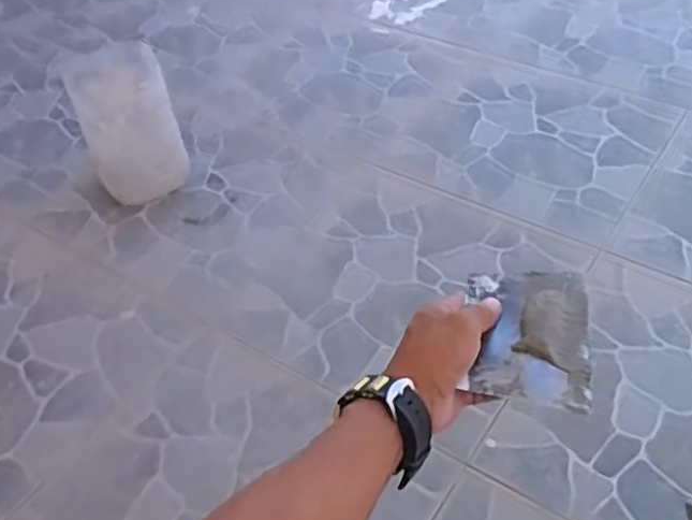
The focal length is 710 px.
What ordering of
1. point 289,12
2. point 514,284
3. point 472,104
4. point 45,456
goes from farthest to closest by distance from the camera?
point 289,12
point 472,104
point 45,456
point 514,284

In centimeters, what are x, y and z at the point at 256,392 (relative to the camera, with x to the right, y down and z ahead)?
(-11.1, 16.6, 88.5)

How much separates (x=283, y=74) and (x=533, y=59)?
0.48m

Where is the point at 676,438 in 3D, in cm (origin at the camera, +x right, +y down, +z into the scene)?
(37.9, 20.5, 80.1)

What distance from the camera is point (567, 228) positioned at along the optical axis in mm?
1062

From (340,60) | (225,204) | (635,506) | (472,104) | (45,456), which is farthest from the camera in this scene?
(340,60)

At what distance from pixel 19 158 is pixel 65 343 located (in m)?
0.46

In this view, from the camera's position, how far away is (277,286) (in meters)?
1.01

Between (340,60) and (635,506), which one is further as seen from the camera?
(340,60)

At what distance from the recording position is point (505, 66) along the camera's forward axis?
1366 mm

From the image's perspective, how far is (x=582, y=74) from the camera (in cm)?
132.3

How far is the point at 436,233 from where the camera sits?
1.06 m

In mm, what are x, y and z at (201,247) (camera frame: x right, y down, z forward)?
(-218, -18, 1080)

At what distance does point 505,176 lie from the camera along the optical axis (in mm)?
1149

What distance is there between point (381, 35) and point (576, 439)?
958mm

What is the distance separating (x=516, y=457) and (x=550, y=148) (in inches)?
22.69

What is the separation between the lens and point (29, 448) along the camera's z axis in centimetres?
85.7

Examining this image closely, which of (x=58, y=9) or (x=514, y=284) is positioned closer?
(x=514, y=284)

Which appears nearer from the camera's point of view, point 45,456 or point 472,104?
point 45,456

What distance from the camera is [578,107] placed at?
4.115 feet

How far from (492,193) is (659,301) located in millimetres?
303

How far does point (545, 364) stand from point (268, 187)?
743 millimetres

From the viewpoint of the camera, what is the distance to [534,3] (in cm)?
151.3
